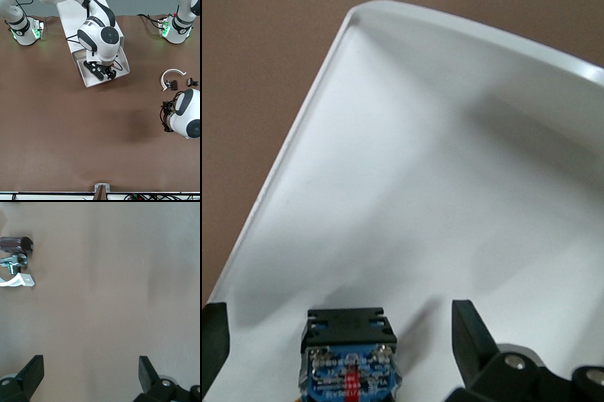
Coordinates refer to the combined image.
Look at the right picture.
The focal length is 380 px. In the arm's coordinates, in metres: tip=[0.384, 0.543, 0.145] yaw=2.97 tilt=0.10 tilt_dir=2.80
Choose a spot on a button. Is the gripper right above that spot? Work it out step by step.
Button: pixel (349, 354)
Spot straight below the gripper: (340, 307)
Error right in the picture ≈ 0.001 m
Error up in the picture ≈ -0.002 m
Picture right, in the arm's axes = (cos(yaw), sin(yaw)) = (cos(2.97), sin(2.97)) = (-0.985, 0.171)
Picture up, in the arm's axes = (-sin(yaw), cos(yaw)) = (-0.171, -0.985)
Move = error right × picture right + error up × picture up = 0.001 × (-0.985, 0.171) + (-0.002) × (-0.171, -0.985) = (-0.001, 0.002) m
Goal = tip + move = (0.384, 0.543) + (-0.001, 0.002) = (0.383, 0.545) m
Distance to move = √((-0.001)² + 0.002²) = 0.002 m
Lined up (within 0.02 m)? 0.002 < 0.02, so yes
